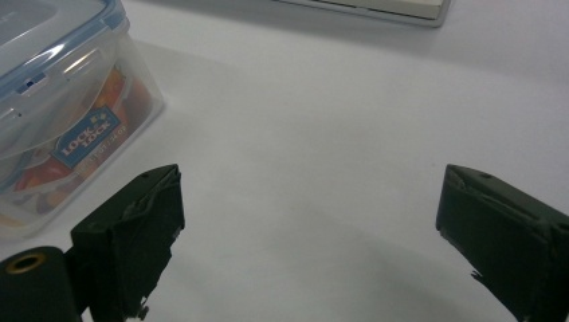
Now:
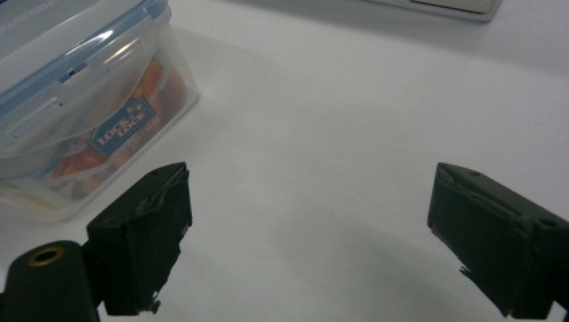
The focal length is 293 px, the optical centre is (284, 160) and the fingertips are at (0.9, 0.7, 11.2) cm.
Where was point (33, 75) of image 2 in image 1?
out of view
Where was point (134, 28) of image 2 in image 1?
[92, 39]
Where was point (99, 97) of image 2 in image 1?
[60, 107]
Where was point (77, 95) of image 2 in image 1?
[36, 106]
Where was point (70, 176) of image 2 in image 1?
[34, 189]
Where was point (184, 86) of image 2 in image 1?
[148, 95]
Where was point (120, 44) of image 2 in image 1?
[78, 55]
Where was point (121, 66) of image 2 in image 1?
[81, 76]
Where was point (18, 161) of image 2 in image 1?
out of view
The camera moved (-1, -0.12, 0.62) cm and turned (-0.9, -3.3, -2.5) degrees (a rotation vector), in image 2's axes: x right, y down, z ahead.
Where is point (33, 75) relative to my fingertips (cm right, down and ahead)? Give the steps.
Same point in image 1: out of view, so can't triangulate
Estimated depth ≈ 12.0 cm
Right of the camera = (x − centre x) × depth / focal length = (33 − 284) × 12.0 / 293 = -10.3 cm
Down from the camera = (y − centre y) × depth / focal length = (75 − 160) × 12.0 / 293 = -3.5 cm
Offset = (right, down, depth) − fingertips = (-10.3, -3.5, 12.0) − (0.9, 0.7, 11.2) = (-11.2, -4.2, 0.8) cm
Between the fingers? no
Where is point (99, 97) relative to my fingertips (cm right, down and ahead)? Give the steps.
Same point in image 1: (60, 107)
Lens distortion: small, but the shift is too small to rely on once the turn is undone
Estimated depth ≈ 13.9 cm
Right of the camera = (x − centre x) × depth / focal length = (99 − 284) × 13.9 / 293 = -8.8 cm
Down from the camera = (y − centre y) × depth / focal length = (97 − 160) × 13.9 / 293 = -3.0 cm
Offset = (right, down, depth) − fingertips = (-8.8, -3.0, 13.9) − (0.9, 0.7, 11.2) = (-9.7, -3.7, 2.7) cm
Between the fingers? no
